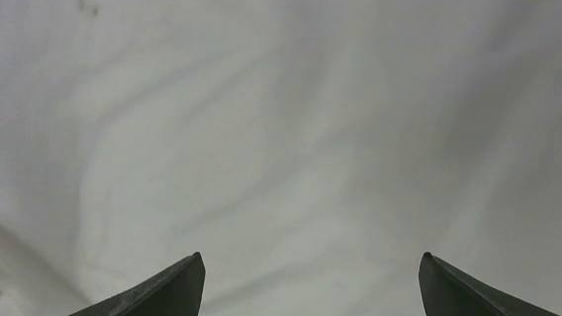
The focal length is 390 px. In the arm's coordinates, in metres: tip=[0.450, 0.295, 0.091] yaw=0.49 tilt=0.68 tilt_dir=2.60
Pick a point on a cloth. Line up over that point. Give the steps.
Cloth: pixel (311, 131)
Spot straight below the gripper: (362, 212)
Error right in the image ≈ -0.030 m
Error up in the image ≈ 0.044 m
Image right, in the arm's axes = (cos(yaw), sin(yaw)) = (cos(0.49), sin(0.49)) = (0.882, 0.471)
Image up, in the arm's axes = (-sin(yaw), cos(yaw)) = (-0.471, 0.882)
Move = error right × image right + error up × image up = -0.030 × (0.882, 0.471) + 0.044 × (-0.471, 0.882) = (-0.047, 0.025) m
Target = tip + move = (0.450, 0.295) + (-0.047, 0.025) = (0.403, 0.320) m
Distance to move = √((-0.047)² + 0.025²) = 0.053 m
Lined up before moving (within 0.02 m)? 0.053 ≥ 0.02, so no
